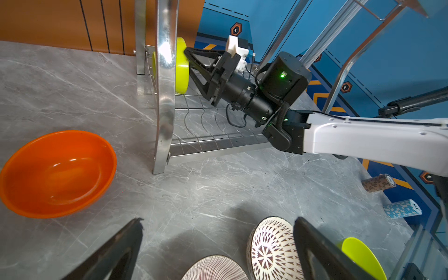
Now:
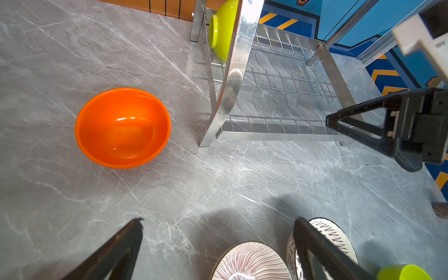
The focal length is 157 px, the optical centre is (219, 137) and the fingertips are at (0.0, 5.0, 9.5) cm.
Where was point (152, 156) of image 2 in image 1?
[97, 196]
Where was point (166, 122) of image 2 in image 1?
[112, 158]
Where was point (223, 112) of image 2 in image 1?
[164, 139]
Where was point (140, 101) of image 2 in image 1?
[81, 141]
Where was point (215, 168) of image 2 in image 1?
[172, 192]
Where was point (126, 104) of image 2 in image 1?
[64, 147]
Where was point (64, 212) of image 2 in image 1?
out of view
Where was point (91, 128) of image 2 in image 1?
[21, 180]
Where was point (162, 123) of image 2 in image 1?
[107, 159]
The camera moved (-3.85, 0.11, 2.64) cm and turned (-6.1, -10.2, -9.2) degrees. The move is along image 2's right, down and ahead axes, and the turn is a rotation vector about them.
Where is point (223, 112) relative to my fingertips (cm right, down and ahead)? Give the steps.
Same point in image 1: (164, 139)
Lens distortion: small
Corrected for the turn = (164, 139) rotated by (6.1, 10.2, 9.2) degrees = (195, 116)
Disparity in x = 195 − 223 = -28 px
Pixels from centre = 195 − 219 = -24 px
Depth = (focal length × move right − pixels from centre × move ahead) / disparity = (157 × (-3.85) − (-24) × 2.64) / (-28) = (-604.45 − (-63.36)) / (-28) = -541.09 / (-28) = 19.3 cm
Right of the camera ≈ 0.5 cm
Down from the camera ≈ -2.8 cm
From the fingertips = (right, down, depth) − fingertips = (0.5, -2.8, 19.3) − (0.0, 5.0, 9.5) = (0.5, -7.8, 9.8) cm
Between the fingers? no
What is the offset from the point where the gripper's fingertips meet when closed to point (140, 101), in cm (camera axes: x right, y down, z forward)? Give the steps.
Same point in image 1: (81, 141)
Lens distortion: small
Corrected for the turn = (81, 141) rotated by (6.1, 10.2, 9.2) degrees = (125, 107)
Disparity in x = 125 − 140 = -15 px
Pixels from centre = 125 − 219 = -94 px
Depth = (focal length × move right − pixels from centre × move ahead) / disparity = (157 × (-3.85) − (-94) × 2.64) / (-15) = (-604.45 − (-248.16)) / (-15) = -356.29 / (-15) = 23.8 cm
Right of the camera ≈ -11.8 cm
Down from the camera ≈ -5.1 cm
From the fingertips = (right, down, depth) − fingertips = (-11.8, -5.1, 23.8) − (0.0, 5.0, 9.5) = (-11.8, -10.1, 14.3) cm
Between the fingers? no
